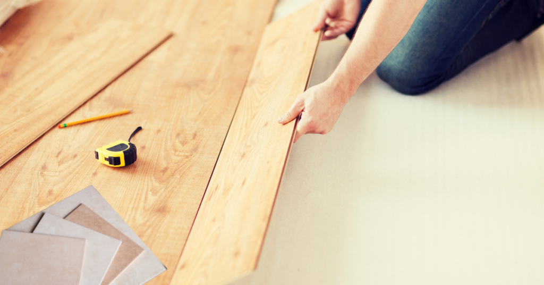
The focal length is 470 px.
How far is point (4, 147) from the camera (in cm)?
93.9
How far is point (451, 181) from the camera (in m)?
1.03
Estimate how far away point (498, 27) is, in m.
1.27
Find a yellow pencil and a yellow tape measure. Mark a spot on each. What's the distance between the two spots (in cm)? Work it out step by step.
Yellow pencil: at (94, 118), depth ≈ 102.4 cm
Yellow tape measure: at (118, 152), depth ≈ 90.3 cm
Gap across the image ≈ 11.6 cm
Depth gap = 102.4 - 90.3 = 12.1 cm
Total distance = sqrt(gap across the image^2 + depth gap^2) = sqrt(11.6^2 + 12.1^2) = 16.8 cm
